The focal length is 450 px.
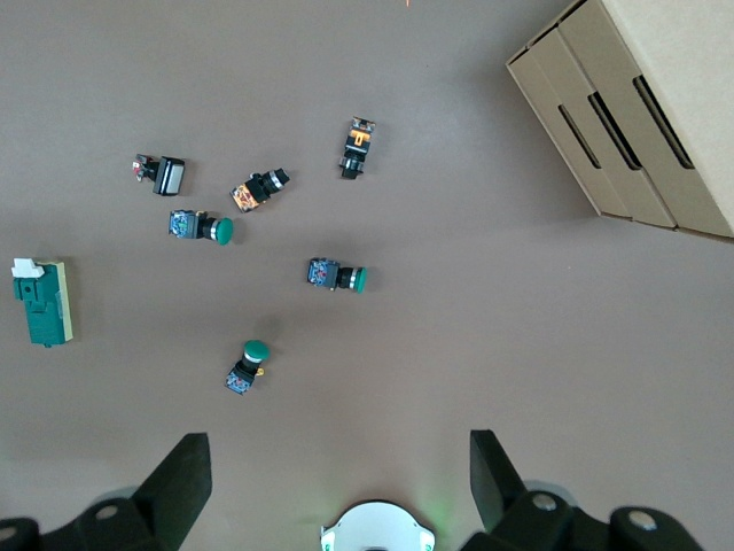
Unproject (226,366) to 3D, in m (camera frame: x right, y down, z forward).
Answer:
(-0.220, 0.137, 0.680)

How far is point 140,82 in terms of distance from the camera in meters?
0.585

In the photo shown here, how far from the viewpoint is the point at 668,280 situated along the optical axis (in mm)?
630

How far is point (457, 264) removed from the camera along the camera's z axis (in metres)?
0.633

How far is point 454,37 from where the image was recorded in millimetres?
563

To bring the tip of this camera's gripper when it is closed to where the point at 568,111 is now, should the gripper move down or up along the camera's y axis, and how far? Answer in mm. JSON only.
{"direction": "up", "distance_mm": 245}

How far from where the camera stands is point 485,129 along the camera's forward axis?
1.930 ft

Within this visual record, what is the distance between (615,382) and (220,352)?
0.602 m

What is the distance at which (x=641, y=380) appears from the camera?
0.668 m

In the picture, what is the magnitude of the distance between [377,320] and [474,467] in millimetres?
515

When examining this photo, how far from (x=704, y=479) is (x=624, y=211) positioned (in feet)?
1.624

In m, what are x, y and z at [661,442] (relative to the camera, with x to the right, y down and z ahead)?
(0.459, 0.260, 0.692)

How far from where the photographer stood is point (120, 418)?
0.706m

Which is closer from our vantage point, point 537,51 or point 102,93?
point 537,51

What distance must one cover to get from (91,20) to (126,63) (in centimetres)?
6.5

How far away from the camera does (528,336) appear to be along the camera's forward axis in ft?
2.153

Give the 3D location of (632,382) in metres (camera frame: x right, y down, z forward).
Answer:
(0.399, 0.160, 0.669)

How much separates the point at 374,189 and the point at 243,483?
52.2 centimetres

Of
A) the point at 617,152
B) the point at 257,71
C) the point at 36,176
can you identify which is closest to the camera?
the point at 617,152

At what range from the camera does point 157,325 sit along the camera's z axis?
667mm

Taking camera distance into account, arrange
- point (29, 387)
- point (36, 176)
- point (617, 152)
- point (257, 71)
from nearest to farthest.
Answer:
point (617, 152)
point (257, 71)
point (36, 176)
point (29, 387)

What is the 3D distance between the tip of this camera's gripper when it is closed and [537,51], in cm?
46.8

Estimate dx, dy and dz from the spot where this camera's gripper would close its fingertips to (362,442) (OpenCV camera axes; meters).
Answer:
(0.000, 0.203, 0.542)

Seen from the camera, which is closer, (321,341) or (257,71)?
(257,71)

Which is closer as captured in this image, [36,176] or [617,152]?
[617,152]

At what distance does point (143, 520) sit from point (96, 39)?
668mm

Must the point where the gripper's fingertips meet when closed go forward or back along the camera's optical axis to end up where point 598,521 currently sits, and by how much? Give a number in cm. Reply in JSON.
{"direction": "back", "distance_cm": 5.9}
